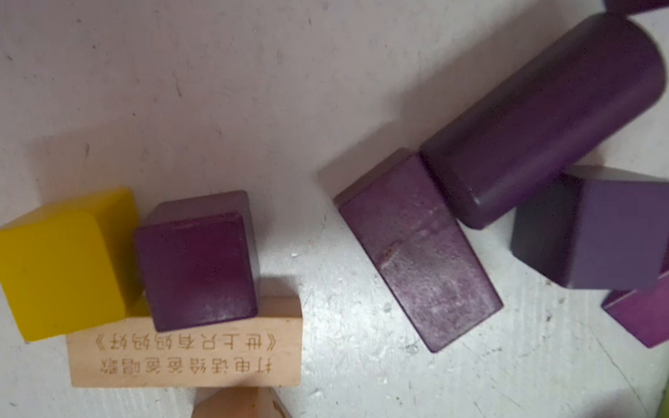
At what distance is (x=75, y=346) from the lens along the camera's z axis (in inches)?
4.89

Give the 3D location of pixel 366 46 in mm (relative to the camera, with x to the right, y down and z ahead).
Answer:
(9, -46, 132)

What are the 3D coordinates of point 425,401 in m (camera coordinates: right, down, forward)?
(0.034, 0.069, 0.165)

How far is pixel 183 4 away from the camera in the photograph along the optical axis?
0.399 ft

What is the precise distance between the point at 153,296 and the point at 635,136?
160 millimetres

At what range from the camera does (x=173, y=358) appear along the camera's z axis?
0.130 metres

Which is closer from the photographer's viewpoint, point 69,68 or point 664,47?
point 69,68

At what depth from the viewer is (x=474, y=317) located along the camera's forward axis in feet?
0.469

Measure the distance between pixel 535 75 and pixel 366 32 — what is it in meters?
0.048

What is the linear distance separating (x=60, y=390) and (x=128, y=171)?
8.0 cm

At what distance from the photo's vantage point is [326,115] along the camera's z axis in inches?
5.32

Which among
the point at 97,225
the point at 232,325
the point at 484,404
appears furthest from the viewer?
the point at 484,404

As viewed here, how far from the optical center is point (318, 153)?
13.8 centimetres

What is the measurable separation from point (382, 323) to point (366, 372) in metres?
0.019

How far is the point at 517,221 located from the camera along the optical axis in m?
0.151

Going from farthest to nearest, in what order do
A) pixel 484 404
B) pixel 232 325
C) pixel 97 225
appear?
pixel 484 404
pixel 232 325
pixel 97 225

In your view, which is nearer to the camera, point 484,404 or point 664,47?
point 664,47

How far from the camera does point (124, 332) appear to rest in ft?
0.412

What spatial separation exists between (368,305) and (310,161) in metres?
0.053

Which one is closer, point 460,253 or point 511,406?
point 460,253

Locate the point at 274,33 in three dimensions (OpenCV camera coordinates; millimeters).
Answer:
(-19, -49, 127)

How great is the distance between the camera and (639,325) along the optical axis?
16.6 centimetres

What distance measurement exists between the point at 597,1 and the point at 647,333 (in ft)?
0.365
